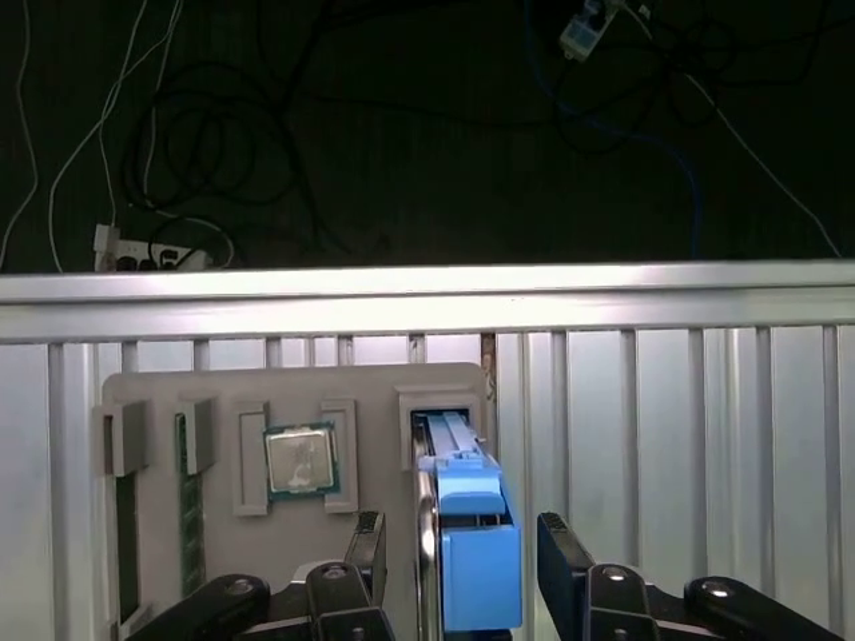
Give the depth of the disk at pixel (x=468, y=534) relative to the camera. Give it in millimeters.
136 millimeters
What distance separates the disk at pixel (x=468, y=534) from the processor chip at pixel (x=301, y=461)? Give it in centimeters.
15.6 centimeters
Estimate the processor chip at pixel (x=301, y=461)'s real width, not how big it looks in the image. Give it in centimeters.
3.7 centimeters
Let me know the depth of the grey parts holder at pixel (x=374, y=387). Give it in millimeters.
286 millimeters
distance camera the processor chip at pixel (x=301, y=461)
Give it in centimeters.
27.2 centimeters
